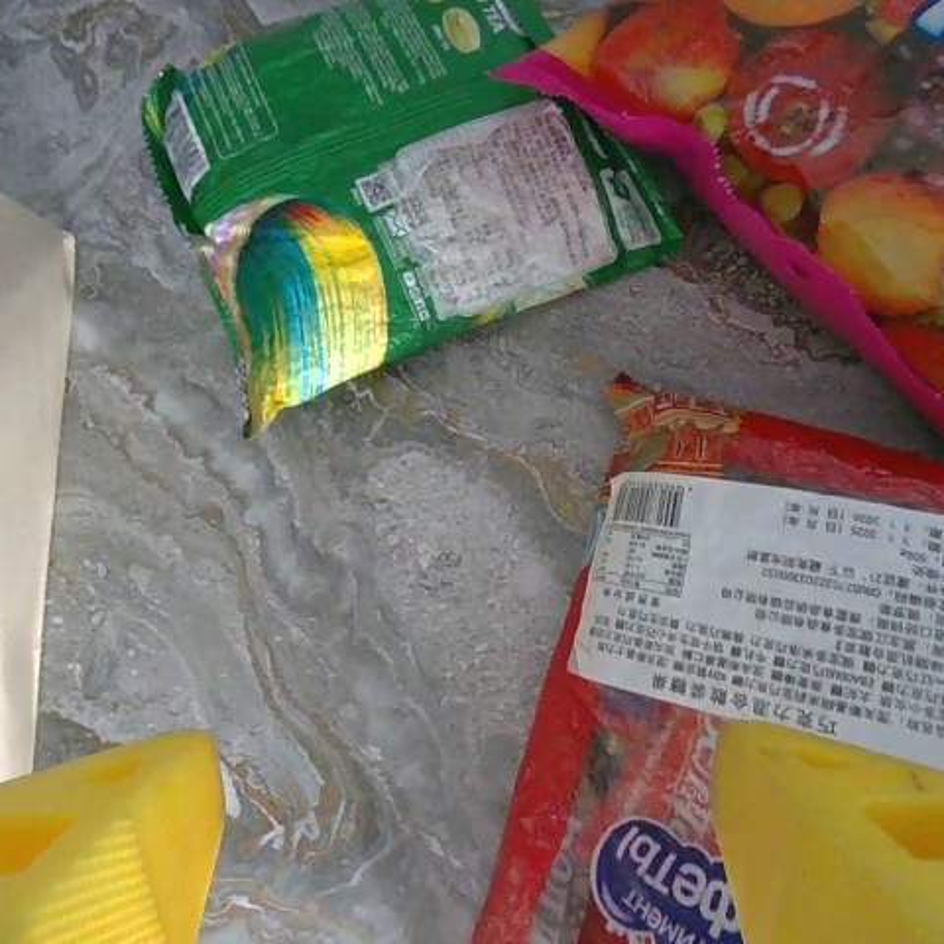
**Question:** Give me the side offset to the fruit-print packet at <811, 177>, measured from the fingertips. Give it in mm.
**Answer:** 95 millimetres to the right.

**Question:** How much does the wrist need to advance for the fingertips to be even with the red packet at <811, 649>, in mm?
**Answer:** 81 millimetres.

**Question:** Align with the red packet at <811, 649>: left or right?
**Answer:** Right.

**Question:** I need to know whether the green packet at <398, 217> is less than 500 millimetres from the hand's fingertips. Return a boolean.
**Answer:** True

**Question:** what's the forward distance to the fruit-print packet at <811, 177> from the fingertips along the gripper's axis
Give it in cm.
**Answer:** 15.1 centimetres.

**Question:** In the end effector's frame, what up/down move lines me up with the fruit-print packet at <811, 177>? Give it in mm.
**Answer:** 56 millimetres up.

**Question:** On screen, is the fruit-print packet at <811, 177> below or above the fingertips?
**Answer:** Above.

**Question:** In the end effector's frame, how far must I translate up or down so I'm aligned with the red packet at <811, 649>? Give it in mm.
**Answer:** 47 millimetres down.

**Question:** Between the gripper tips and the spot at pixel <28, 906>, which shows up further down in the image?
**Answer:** The spot at pixel <28, 906>.

